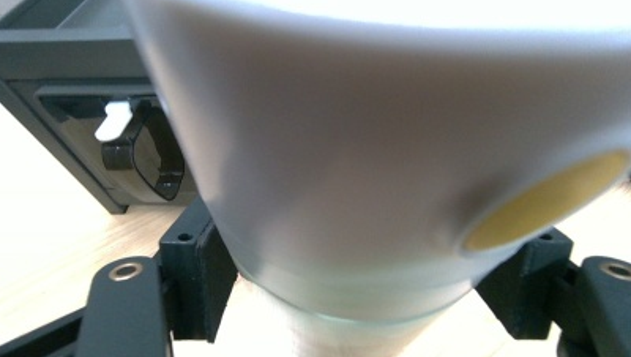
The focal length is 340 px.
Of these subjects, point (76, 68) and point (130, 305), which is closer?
point (130, 305)

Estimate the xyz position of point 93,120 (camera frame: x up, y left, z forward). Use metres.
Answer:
(0.032, 0.122, 0.186)

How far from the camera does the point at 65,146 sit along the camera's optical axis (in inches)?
8.17

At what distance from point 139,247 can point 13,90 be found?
0.386 feet

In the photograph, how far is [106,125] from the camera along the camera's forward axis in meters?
0.172

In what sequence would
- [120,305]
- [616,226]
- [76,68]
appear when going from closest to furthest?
[120,305] → [76,68] → [616,226]

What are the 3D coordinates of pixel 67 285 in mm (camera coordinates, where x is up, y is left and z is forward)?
(-71, 164, 221)

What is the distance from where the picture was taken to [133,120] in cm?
17.5

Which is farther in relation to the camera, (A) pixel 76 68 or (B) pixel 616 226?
(B) pixel 616 226

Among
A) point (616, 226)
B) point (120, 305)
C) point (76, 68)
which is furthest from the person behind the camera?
point (616, 226)

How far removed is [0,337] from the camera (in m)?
0.201

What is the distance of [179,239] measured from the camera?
0.076 meters

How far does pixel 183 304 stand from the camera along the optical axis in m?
0.077

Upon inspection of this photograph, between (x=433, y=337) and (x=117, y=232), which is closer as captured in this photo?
(x=433, y=337)

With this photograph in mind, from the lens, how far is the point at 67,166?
222mm

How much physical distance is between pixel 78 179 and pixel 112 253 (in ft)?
0.185

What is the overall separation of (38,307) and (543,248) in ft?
0.893

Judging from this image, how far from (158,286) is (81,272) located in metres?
0.210

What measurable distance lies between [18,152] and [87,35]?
0.227 metres

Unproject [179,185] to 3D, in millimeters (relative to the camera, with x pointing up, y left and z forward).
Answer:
(-5, 89, 221)

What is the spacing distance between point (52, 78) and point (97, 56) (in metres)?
0.034

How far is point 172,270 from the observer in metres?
0.075

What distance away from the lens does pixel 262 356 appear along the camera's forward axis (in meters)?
0.189
